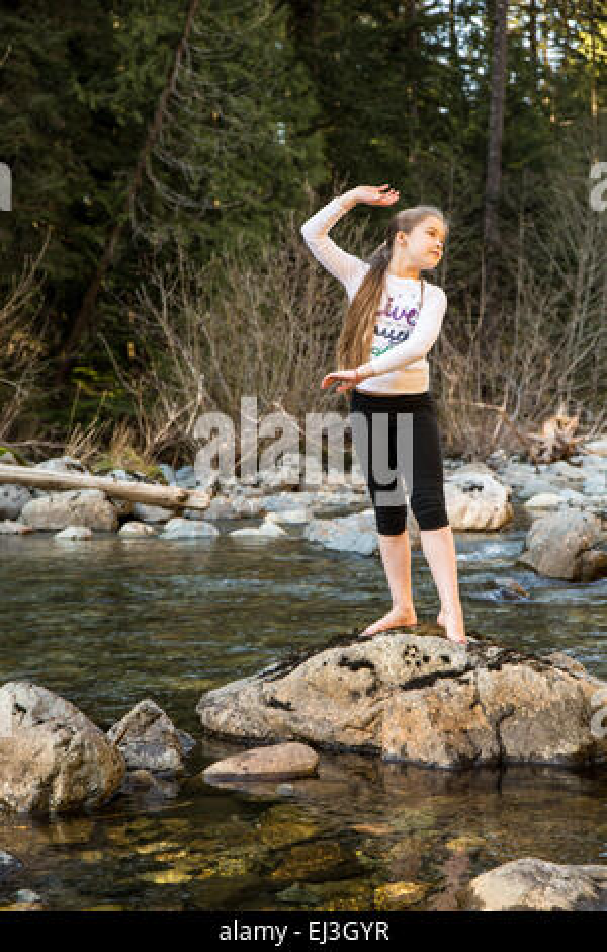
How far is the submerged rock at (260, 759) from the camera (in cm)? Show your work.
Edges: (206, 767), (318, 763)
Real span ≈ 37.3 cm
Apparent span = √((318 - 206)² + (767 - 763)²) = 112 px
Focal length ≈ 1190 px
Distance = focal length · real span / apparent span = 1190 · 37.3 / 112 = 396.3 cm
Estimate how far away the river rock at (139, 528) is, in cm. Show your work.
Edges: (118, 529), (155, 529)
Real span ≈ 32.9 cm
Apparent span = 155 - 118 = 37 px
Distance = focal length · real span / apparent span = 1190 · 32.9 / 37 = 1058.1 cm
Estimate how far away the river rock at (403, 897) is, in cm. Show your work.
Edges: (372, 897), (427, 894)
Real span ≈ 13.2 cm
Apparent span = √((427 - 372)² + (897 - 894)²) = 55 px
Distance = focal length · real span / apparent span = 1190 · 13.2 / 55 = 285.6 cm
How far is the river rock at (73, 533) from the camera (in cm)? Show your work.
Edges: (55, 534), (93, 533)
Real span ≈ 32.4 cm
Apparent span = √((93 - 55)² + (534 - 533)²) = 38 px
Distance = focal length · real span / apparent span = 1190 · 32.4 / 38 = 1014.6 cm
